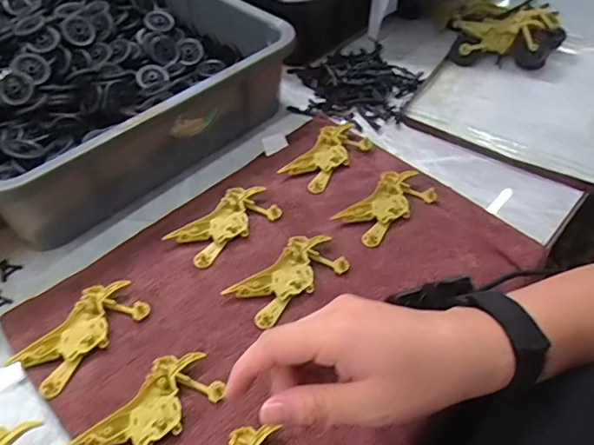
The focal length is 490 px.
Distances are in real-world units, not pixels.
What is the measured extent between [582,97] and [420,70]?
20.8cm

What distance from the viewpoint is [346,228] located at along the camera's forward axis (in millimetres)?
475

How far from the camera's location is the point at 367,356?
24.4cm

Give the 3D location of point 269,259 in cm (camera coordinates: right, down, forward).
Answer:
(-2.5, 3.4, 45.6)

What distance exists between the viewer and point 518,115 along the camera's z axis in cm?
61.4

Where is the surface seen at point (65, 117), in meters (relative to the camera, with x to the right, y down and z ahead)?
(-0.244, -0.110, 0.516)

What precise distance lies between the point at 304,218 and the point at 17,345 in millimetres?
269

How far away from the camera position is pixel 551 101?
0.62 metres

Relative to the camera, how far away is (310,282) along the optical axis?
1.396 ft

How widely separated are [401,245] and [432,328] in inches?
8.12

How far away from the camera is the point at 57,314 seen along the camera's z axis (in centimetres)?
41.0

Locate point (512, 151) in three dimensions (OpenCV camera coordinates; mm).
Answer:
(246, -81, 558)

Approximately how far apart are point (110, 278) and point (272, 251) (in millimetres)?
146

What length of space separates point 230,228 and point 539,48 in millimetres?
488

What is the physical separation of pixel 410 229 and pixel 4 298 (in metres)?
0.37

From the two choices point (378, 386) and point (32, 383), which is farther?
point (32, 383)

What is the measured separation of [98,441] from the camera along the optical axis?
1.109ft

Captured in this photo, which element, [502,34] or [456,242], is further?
[502,34]

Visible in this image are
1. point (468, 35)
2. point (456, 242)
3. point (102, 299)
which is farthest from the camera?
point (468, 35)

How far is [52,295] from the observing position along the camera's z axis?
423 millimetres

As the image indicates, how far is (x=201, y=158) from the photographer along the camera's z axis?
0.54 metres

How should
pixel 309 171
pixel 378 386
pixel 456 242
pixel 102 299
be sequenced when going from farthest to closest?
pixel 309 171, pixel 456 242, pixel 102 299, pixel 378 386

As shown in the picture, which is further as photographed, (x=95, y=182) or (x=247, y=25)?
(x=247, y=25)
